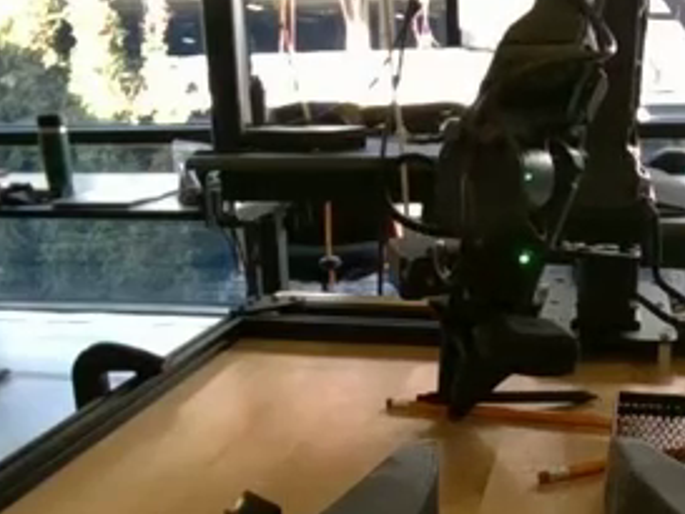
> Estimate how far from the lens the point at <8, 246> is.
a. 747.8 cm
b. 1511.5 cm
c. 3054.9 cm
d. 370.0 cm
d.
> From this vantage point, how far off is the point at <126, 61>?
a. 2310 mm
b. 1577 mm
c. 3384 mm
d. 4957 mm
c.
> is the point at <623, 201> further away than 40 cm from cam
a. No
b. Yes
b.
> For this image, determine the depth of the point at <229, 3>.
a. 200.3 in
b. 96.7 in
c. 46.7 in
c.
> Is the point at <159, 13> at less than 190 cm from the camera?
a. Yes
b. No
b.
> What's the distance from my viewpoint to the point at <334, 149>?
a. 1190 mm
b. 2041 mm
a.
